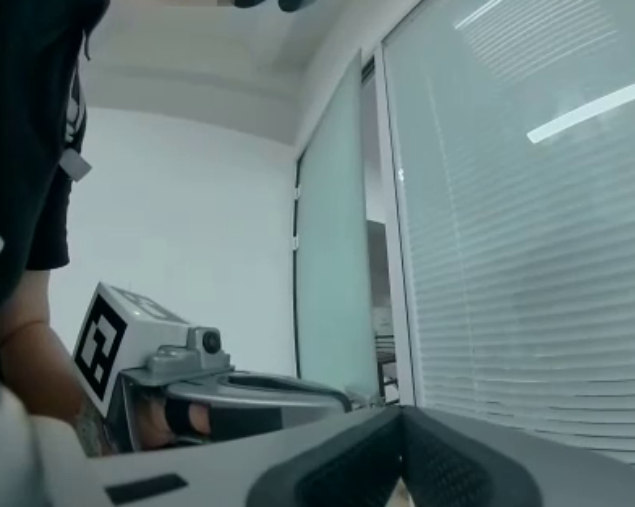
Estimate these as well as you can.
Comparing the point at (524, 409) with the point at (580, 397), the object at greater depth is the point at (524, 409).
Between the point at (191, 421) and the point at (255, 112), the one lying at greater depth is the point at (255, 112).
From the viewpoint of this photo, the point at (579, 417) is 175 mm away.
